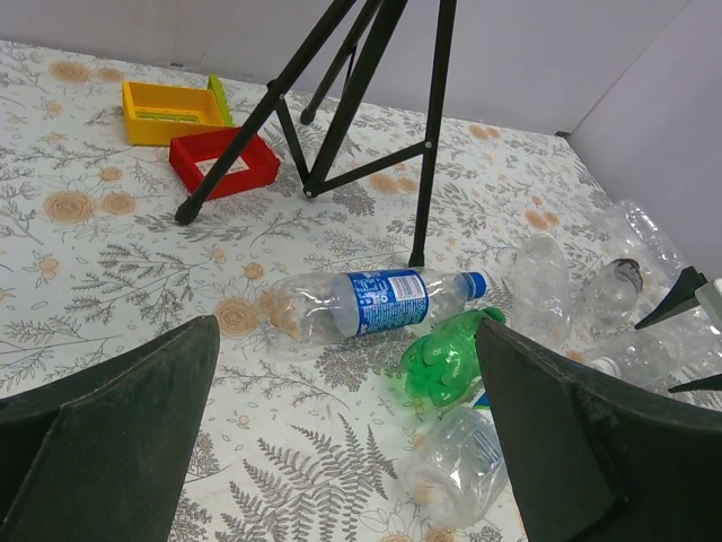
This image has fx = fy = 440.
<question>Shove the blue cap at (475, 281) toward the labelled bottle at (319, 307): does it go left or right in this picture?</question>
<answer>left</answer>
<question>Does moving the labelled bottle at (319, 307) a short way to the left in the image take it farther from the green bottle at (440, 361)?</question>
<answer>yes</answer>
